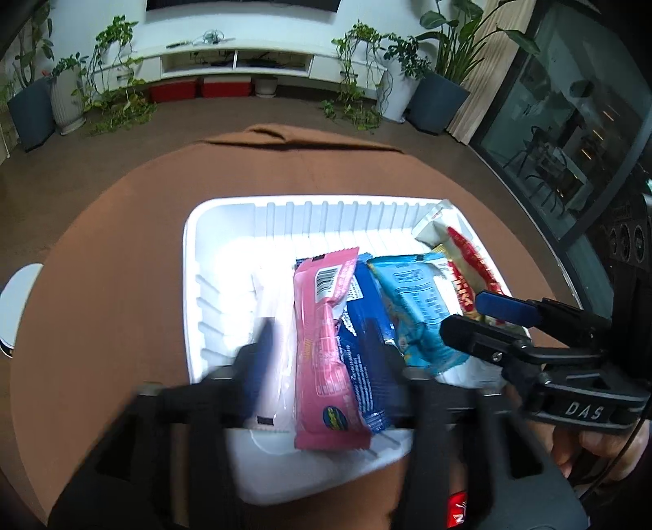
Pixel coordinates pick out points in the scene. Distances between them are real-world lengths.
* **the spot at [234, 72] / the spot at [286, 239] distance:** 1779 millimeters
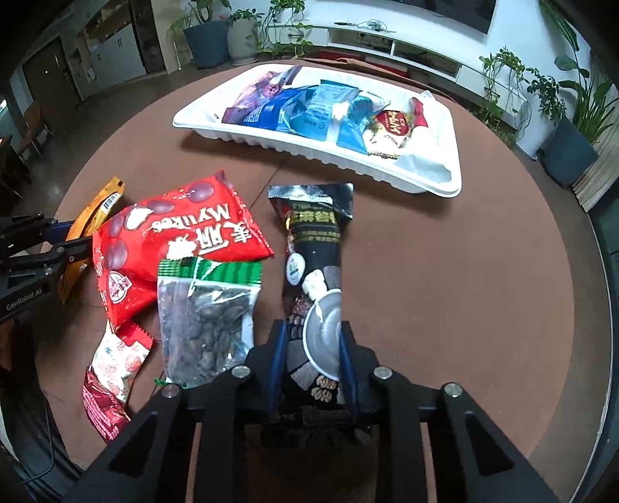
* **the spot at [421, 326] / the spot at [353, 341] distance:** 63 millimeters
